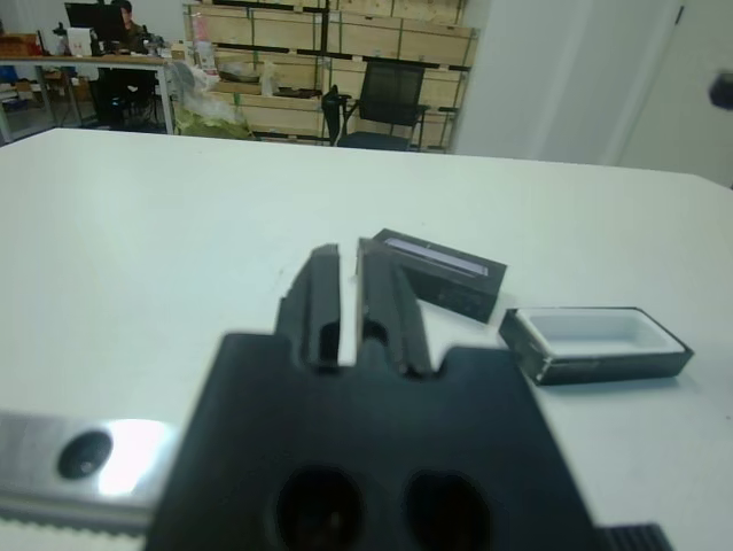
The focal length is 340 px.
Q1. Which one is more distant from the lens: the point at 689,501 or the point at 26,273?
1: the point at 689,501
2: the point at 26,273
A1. 2

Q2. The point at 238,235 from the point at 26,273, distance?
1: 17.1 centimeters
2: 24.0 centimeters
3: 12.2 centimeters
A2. 1

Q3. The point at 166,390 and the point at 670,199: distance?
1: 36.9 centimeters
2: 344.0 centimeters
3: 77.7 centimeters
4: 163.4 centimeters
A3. 3

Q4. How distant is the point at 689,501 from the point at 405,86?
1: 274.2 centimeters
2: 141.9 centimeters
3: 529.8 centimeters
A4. 1

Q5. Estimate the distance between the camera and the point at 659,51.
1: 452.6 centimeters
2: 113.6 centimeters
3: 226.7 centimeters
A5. 3

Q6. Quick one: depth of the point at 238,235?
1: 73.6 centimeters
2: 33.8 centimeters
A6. 2

